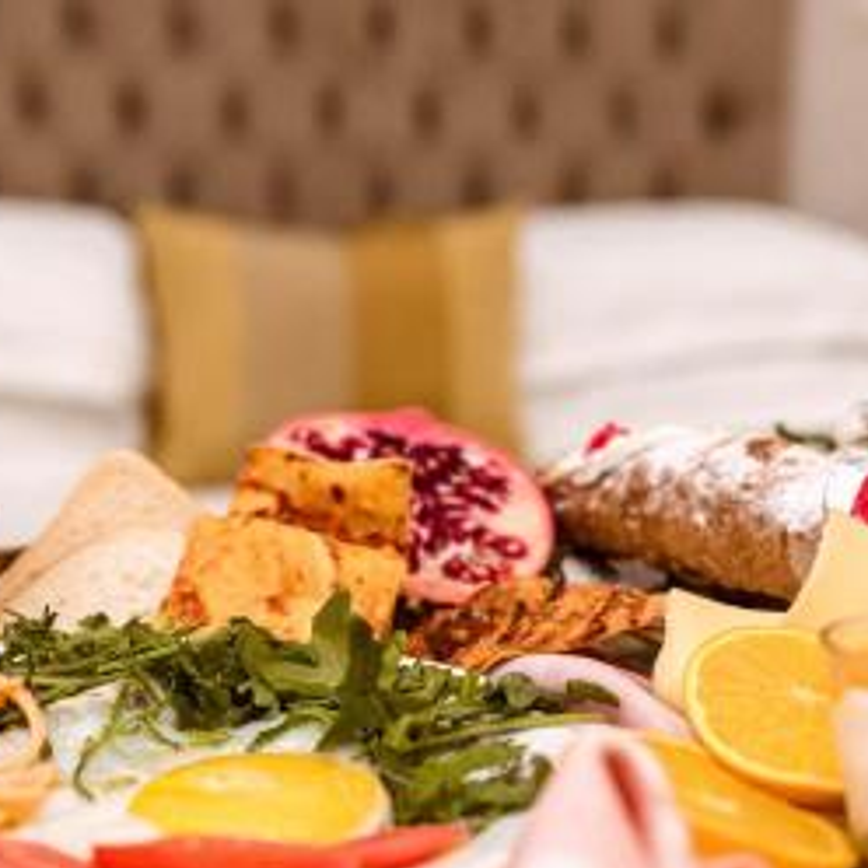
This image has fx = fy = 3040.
In camera coordinates, the gold cushion at 323,327 has a depth of 3.32m.
From where the picture was taken, the point at 166,61 is about 3.61m away.
Along the camera's viewing axis, the white pillow at 722,292 is 3.40m out.
The camera sees the point at 274,57 at a depth of 3.66m.
distance from the gold cushion at 323,327 to the point at 610,243 is roughly 0.35m
Looking through the camera, the point at 131,295 is about 3.24m away.
Relative to the camera, the point at 610,243 sits at a depth of 3.43m.
